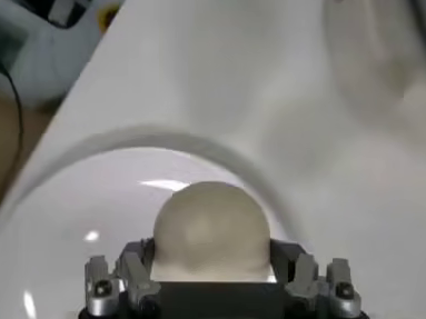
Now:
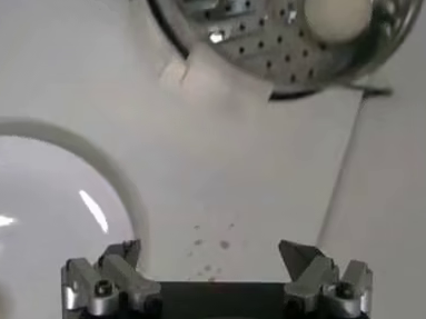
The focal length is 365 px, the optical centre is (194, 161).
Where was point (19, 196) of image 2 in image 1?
hidden
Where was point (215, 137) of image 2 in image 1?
[410, 183]
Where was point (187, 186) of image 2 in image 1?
[367, 241]
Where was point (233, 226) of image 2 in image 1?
[419, 303]
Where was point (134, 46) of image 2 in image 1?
[324, 58]
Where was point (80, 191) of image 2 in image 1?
hidden
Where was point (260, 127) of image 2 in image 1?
out of view
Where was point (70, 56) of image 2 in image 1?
[249, 63]
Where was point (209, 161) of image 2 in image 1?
[399, 214]
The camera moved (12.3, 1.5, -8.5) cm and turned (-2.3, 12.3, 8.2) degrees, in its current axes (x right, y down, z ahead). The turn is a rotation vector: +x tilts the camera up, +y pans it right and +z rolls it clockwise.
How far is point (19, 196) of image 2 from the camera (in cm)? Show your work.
In image 1: hidden, so can't triangulate
Estimated depth ≈ 45.9 cm
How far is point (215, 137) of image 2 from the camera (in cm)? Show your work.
In image 1: (410, 183)
Lens distortion: small
Without the rotation = (410, 183) rotated by (2.3, -12.3, -8.2) degrees = (315, 144)
Disparity in x = 315 - 215 = 100 px
Pixels from centre = 315 - 194 = 121 px
Depth = (focal length · move right - pixels from centre · move ahead) / disparity = (365 · 12.3 - 121 · (-8.5)) / 100 = (4489.5 - (-1028.5)) / 100 = 5518 / 100 = 55.2 cm
